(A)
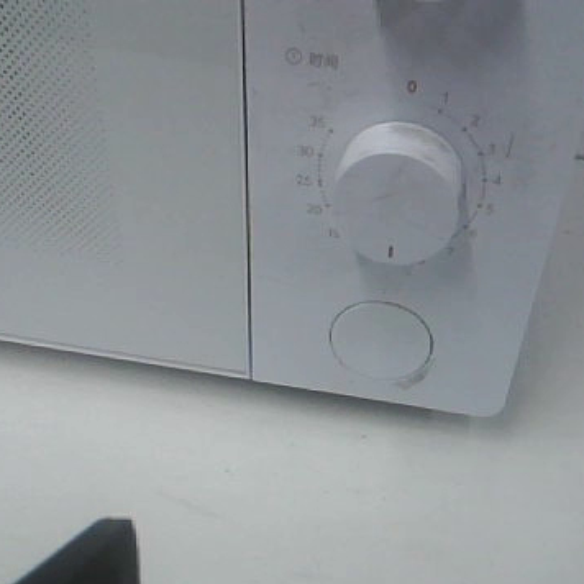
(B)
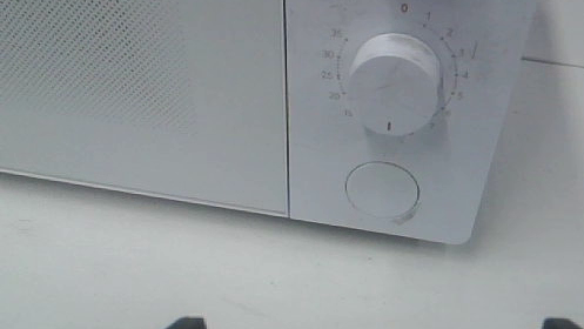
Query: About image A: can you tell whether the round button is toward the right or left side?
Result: right
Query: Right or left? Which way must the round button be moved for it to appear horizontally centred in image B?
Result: left
